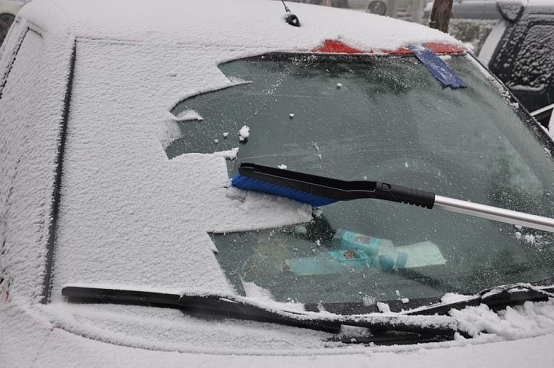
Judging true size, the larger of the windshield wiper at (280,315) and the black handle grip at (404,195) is the windshield wiper.
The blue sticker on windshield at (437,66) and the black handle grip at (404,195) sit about 0.6 metres from each other.
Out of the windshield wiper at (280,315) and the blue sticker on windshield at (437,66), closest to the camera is the windshield wiper.
